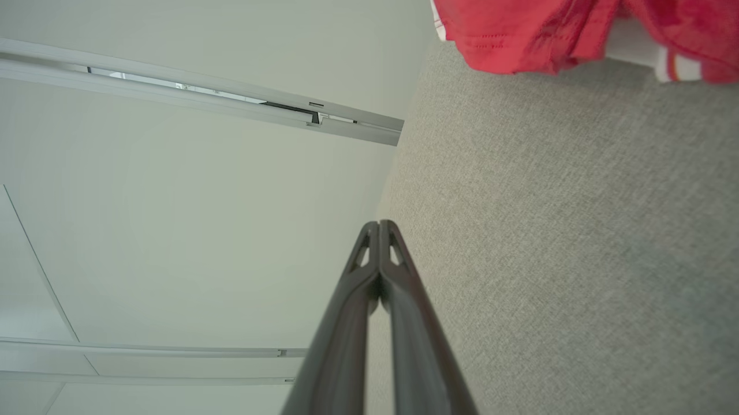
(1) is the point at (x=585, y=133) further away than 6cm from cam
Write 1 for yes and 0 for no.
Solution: 1
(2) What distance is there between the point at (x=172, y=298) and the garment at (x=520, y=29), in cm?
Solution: 119.8cm
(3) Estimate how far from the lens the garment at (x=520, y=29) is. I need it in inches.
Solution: 5.1in
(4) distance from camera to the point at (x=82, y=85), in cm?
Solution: 59.3cm
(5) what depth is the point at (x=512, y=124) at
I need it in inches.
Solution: 7.4in
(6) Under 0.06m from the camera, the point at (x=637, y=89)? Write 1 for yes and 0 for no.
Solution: 0
